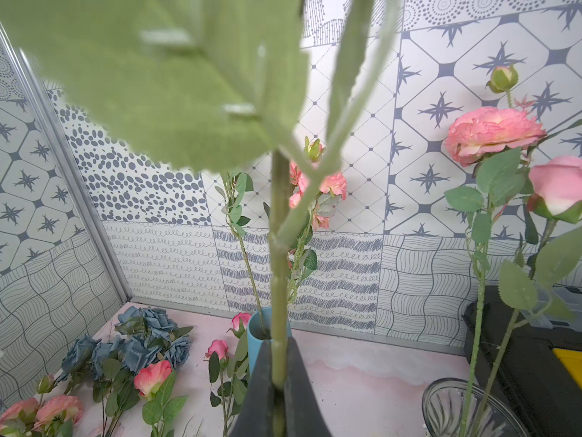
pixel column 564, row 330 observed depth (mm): 410
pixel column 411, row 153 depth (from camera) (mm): 461
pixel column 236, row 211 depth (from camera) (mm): 401
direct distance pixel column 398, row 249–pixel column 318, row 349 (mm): 293
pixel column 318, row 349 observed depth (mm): 607
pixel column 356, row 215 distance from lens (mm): 531
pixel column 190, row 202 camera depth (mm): 607
